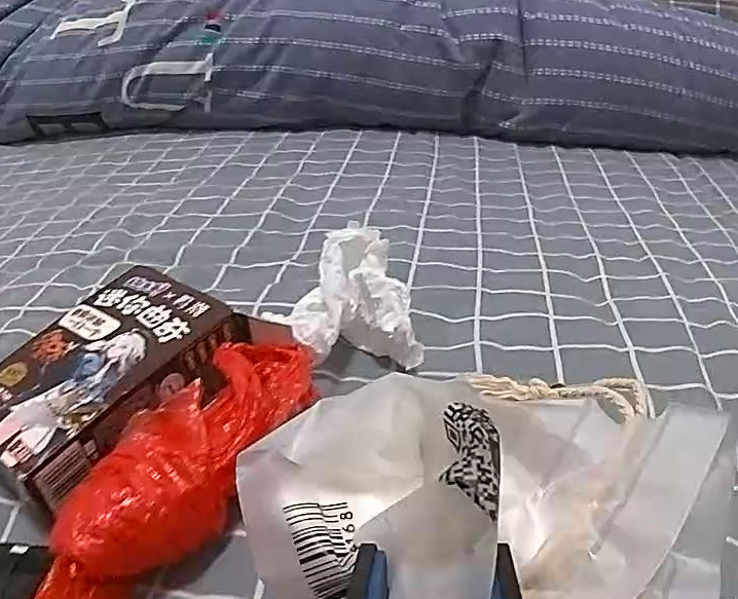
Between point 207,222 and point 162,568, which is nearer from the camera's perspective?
point 162,568

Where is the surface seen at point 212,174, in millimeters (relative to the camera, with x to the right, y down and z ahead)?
(-180, -147, 707)

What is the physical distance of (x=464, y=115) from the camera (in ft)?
2.58

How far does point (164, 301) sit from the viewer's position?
13.73 inches

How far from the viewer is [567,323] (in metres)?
0.40

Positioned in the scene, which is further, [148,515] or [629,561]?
[148,515]

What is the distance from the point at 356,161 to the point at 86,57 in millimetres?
463

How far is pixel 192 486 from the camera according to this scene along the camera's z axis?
241 mm

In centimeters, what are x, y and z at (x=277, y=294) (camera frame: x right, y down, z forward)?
(-6.5, -0.5, 44.5)

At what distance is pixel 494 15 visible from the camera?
0.72m

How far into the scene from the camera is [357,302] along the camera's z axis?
34.8 centimetres

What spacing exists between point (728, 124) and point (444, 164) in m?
0.40

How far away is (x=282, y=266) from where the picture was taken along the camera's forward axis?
0.49 meters

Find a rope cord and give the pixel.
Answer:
(613, 391)

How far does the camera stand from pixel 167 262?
50.7cm

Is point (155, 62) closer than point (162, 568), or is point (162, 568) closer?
point (162, 568)

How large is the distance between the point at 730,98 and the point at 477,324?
1.915ft

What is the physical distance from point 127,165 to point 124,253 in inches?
11.14
